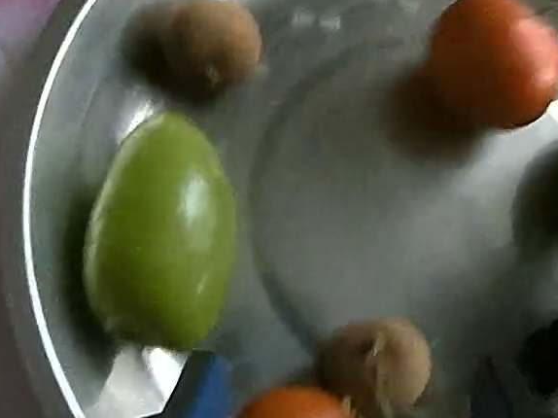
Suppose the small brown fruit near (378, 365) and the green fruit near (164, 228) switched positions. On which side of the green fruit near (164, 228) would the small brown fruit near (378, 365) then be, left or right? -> Left
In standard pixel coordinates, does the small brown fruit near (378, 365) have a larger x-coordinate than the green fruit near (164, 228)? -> Yes
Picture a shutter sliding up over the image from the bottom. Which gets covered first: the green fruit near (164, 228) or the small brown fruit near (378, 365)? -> The small brown fruit
